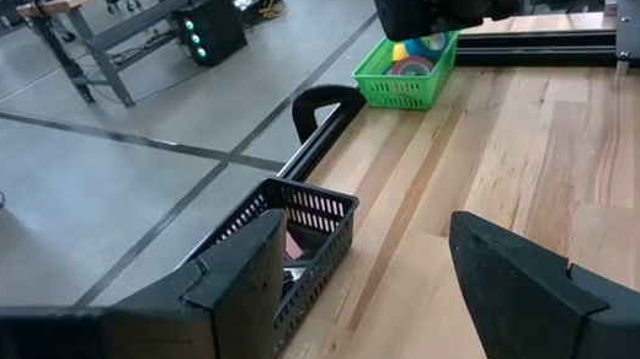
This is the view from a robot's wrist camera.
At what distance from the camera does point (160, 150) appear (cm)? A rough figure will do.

249 cm

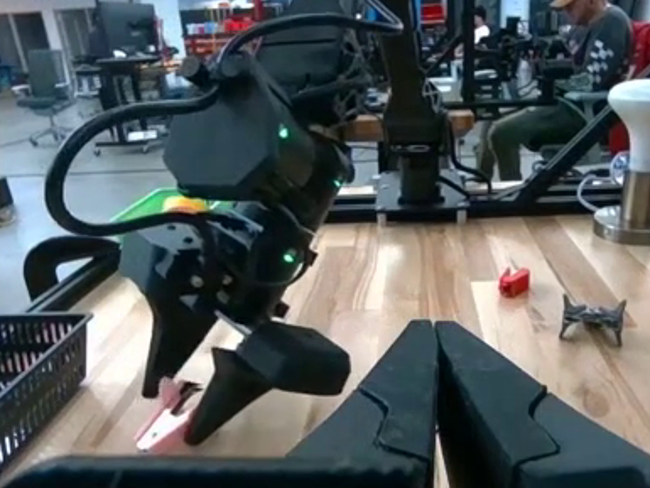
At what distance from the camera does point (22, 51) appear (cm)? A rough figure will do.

451 cm

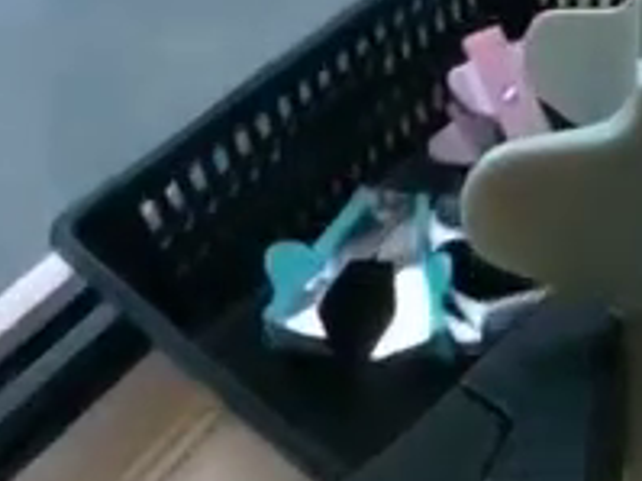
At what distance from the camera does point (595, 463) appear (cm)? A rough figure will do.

7 cm

